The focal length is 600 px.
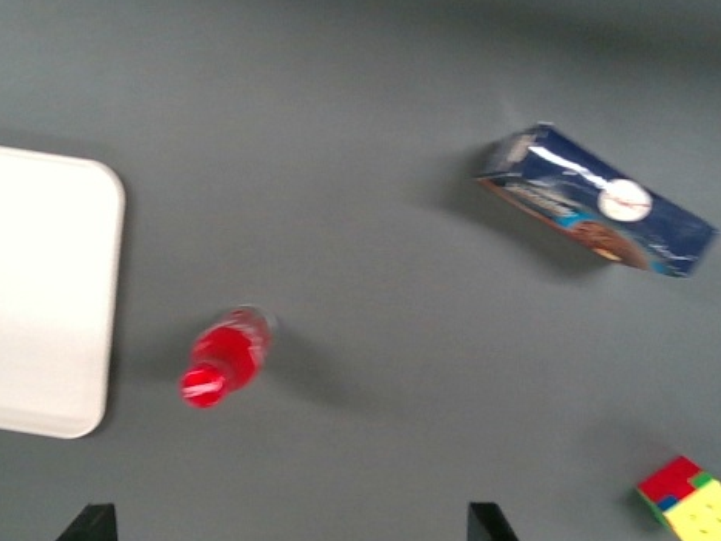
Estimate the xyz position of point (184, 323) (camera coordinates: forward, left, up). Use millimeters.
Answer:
(561, 169, -51)

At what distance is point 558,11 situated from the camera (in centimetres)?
55.0

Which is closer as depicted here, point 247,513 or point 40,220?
point 40,220

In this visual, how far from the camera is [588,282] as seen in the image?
575 millimetres

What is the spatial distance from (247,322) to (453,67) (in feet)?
0.957

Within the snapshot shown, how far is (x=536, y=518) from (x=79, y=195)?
0.547 meters

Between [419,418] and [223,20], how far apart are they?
41.1 cm

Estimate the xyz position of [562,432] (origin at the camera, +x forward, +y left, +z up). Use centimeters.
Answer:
(58.8, -19.9, -16.0)

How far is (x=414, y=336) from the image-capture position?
572 mm

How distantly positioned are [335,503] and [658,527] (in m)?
0.329

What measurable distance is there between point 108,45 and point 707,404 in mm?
660

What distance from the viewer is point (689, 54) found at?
560 mm

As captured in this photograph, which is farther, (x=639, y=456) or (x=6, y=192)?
(x=639, y=456)

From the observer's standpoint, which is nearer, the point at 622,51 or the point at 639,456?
the point at 622,51

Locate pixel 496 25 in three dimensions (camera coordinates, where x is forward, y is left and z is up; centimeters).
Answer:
(54.9, -11.9, 21.7)

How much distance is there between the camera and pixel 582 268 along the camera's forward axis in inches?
22.58

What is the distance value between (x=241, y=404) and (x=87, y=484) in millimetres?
181

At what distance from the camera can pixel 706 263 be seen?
579 millimetres

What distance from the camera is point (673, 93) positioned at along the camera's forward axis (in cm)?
56.2

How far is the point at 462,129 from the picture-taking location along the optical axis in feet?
1.824

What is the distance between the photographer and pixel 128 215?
1.801ft
